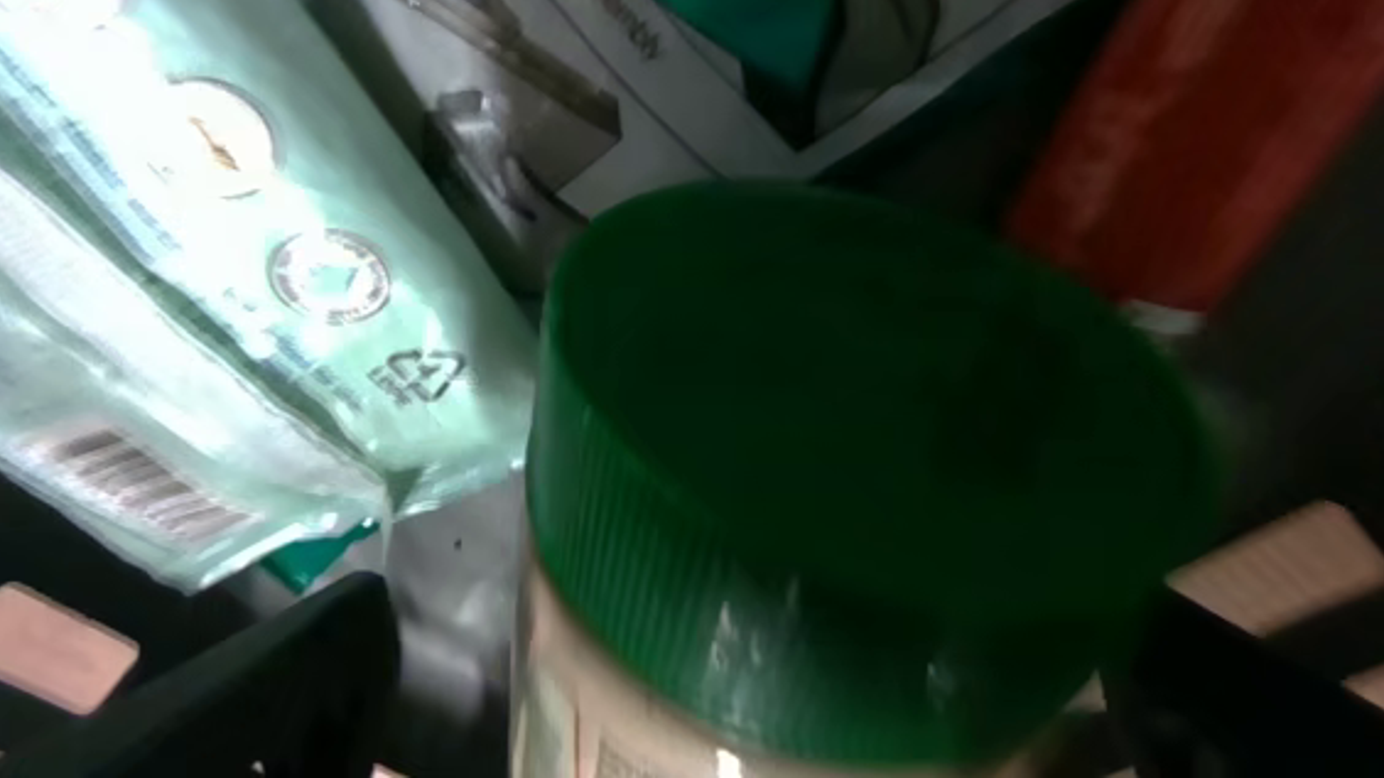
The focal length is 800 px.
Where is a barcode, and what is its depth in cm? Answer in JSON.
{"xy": [123, 479], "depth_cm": 10.9}
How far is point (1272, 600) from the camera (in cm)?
10.8
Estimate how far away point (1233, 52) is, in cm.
8.3
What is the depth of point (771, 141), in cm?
10.0
